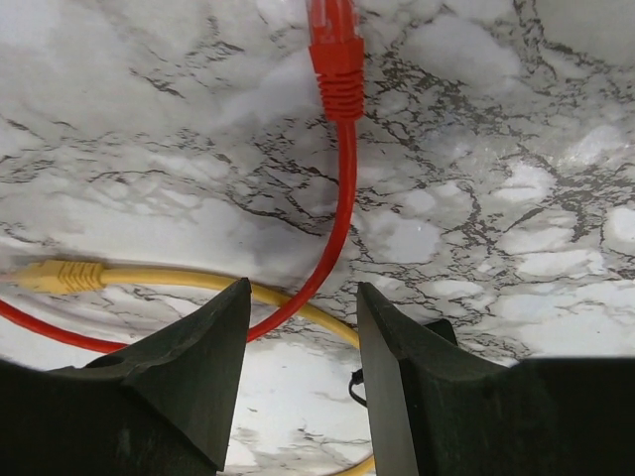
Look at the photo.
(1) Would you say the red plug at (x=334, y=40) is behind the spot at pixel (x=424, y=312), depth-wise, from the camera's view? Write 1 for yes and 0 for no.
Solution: 0
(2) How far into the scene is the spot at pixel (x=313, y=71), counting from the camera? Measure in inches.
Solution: approximately 4.6 in
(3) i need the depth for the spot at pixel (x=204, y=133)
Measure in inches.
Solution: approximately 5.1 in
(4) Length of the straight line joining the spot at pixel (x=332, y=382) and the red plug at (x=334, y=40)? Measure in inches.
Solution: approximately 6.4 in
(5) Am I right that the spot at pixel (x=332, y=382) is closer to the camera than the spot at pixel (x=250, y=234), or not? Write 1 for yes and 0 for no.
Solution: 0
